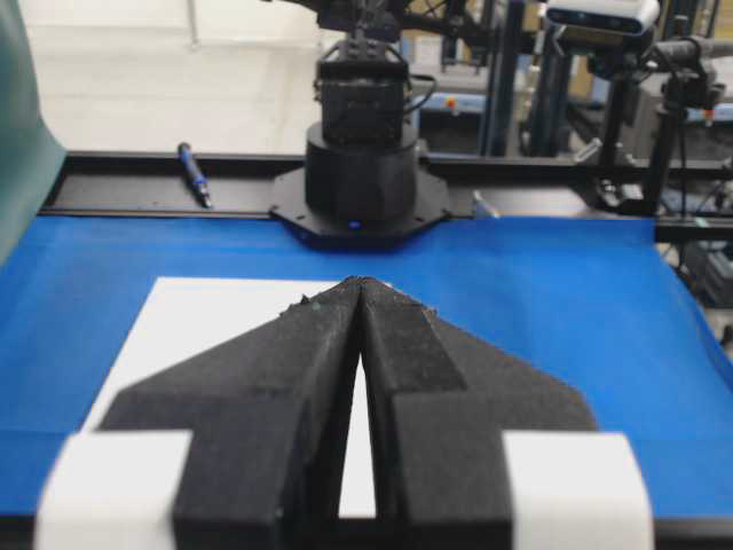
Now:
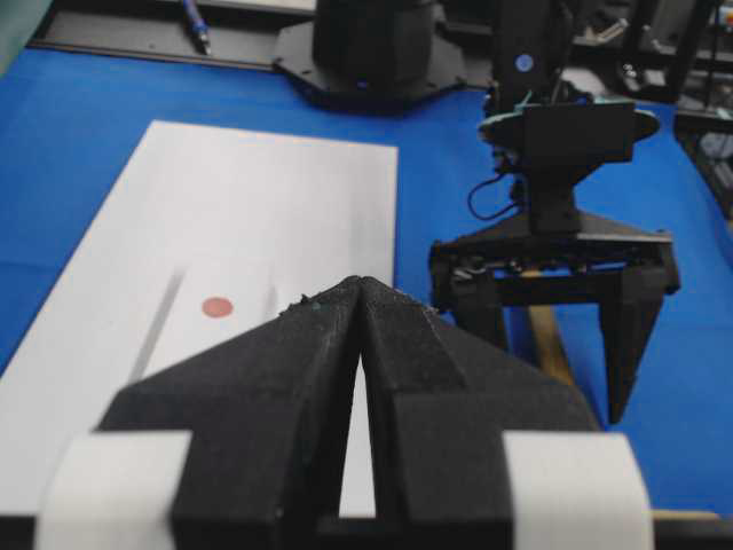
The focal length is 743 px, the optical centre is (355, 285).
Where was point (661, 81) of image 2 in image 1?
[638, 194]
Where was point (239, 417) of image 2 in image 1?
on the gripper
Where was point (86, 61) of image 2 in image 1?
[94, 223]
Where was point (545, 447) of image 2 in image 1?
on the gripper
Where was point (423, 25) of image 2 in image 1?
[406, 164]
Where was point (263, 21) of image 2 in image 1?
[259, 170]
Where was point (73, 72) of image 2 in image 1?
[83, 235]
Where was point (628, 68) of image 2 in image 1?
[606, 183]
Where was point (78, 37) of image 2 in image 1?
[86, 200]
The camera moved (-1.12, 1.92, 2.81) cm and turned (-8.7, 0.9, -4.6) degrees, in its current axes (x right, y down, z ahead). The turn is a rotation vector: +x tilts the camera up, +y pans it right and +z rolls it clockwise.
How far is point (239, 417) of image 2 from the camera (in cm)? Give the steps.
In image 1: it moves with the camera, so can't triangulate
Depth ≈ 5.8 cm
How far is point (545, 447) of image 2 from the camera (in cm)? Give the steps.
In image 1: it moves with the camera, so can't triangulate
Depth ≈ 5.6 cm
